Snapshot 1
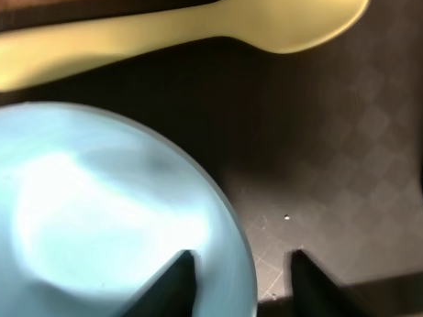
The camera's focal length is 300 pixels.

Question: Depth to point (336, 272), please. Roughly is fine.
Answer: Around 5 in.

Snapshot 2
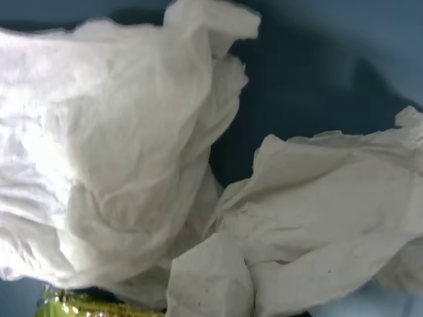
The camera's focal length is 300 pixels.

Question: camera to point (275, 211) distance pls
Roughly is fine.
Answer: Around 4 in.

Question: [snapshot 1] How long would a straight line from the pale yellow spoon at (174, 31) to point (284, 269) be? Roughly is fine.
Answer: Around 5 in.

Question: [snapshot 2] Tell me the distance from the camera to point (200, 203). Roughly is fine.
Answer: Around 4 in.

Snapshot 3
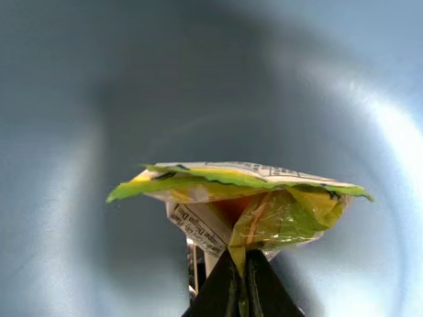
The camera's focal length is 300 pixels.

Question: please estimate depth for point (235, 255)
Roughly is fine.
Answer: Around 4 in.

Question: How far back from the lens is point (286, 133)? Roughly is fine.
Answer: Around 4 in.

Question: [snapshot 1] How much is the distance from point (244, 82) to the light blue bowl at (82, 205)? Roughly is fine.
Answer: Around 4 in.

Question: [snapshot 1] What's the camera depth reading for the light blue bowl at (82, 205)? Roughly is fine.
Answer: Around 5 in.

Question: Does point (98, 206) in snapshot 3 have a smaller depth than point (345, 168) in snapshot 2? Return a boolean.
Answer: False

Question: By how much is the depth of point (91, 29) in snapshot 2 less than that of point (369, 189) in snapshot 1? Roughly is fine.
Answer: 1 in.

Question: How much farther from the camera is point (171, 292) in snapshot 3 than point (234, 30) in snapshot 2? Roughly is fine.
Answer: 1 in.

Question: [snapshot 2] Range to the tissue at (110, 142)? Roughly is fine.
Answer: Around 4 in.

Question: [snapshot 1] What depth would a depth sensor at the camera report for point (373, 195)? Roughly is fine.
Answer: Around 5 in.

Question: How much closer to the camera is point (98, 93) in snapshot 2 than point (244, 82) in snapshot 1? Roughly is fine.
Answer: 1 in.

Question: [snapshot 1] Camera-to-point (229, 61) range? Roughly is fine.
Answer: Around 5 in.

